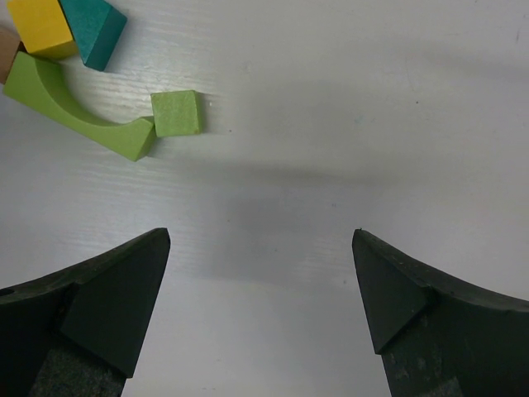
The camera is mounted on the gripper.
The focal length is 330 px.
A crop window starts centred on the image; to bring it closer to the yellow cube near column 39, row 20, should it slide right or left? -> left
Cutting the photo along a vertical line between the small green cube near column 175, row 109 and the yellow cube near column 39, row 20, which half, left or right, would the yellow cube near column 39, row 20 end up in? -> left
